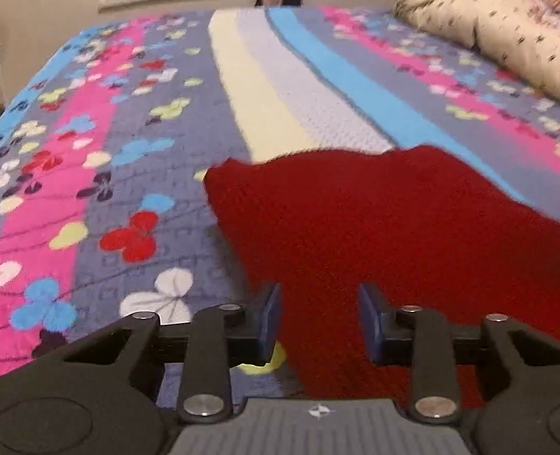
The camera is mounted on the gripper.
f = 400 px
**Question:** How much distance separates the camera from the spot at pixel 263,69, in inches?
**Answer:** About 30.5 in.

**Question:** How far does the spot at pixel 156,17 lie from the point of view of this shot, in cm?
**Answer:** 127.5 cm from the camera.

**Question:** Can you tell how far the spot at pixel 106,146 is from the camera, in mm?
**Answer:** Maybe 516 mm.

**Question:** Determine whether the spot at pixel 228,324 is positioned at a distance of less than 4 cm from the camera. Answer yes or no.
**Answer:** no

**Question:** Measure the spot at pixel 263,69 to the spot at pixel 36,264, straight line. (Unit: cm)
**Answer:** Straight line: 60.8 cm.

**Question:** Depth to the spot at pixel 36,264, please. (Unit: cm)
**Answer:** Somewhere near 33.2 cm.

